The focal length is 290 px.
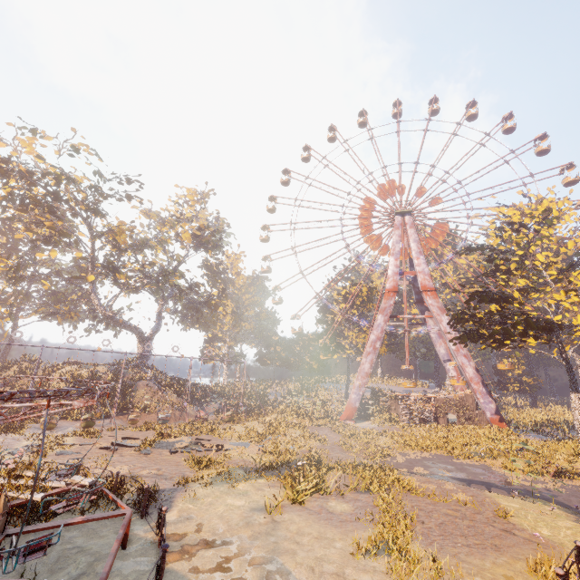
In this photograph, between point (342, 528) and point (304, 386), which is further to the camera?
point (304, 386)

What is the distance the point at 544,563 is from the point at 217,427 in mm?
22492

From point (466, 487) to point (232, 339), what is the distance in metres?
61.3

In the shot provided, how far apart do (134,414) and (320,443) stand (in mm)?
18506

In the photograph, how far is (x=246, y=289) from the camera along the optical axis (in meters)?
71.0

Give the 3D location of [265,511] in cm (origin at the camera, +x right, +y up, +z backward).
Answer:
(-84, -775, -1014)

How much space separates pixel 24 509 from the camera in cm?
902

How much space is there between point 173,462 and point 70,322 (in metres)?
50.9

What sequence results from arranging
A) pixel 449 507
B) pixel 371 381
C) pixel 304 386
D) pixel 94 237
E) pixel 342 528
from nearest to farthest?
1. pixel 342 528
2. pixel 449 507
3. pixel 94 237
4. pixel 304 386
5. pixel 371 381

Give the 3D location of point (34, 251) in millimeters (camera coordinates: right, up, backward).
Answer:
(-45964, 6939, -52250)

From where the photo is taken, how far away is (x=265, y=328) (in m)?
70.9

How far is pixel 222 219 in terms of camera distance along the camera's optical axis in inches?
1810

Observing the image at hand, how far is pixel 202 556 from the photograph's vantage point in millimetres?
7719

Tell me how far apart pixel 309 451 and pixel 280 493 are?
726 cm

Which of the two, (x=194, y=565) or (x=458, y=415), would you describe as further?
(x=458, y=415)

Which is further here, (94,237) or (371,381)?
(371,381)

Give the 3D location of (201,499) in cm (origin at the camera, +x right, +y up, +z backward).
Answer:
(-326, -774, -1070)

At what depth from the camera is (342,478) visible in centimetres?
1395

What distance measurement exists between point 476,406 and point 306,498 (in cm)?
3017

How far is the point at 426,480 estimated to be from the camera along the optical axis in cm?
1425

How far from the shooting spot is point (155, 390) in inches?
1348

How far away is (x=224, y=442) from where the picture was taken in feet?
68.1

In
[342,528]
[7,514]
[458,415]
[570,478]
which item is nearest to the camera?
[7,514]
